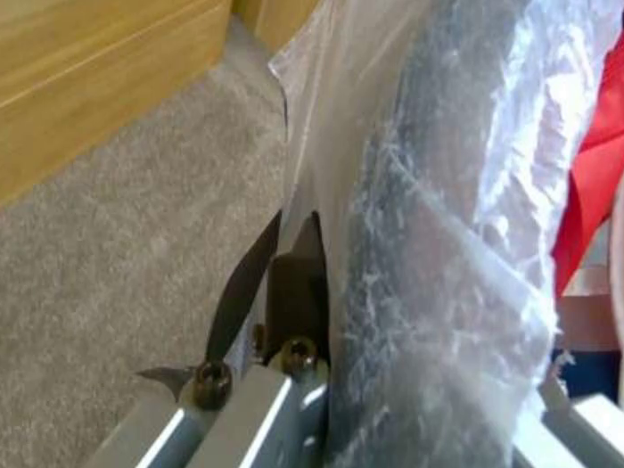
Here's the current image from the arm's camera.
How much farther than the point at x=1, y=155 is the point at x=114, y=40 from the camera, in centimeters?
Roughly 6.1 cm

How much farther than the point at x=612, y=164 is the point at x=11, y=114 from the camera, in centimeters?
Roughly 21.6 cm

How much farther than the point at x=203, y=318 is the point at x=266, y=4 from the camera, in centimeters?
Roughly 21.4 cm

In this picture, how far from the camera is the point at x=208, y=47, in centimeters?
Roughly 57.1 cm

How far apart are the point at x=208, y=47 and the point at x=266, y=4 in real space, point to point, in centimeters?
Roughly 12.1 cm

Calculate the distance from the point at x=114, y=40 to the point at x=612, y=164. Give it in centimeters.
Roughly 43.2 cm

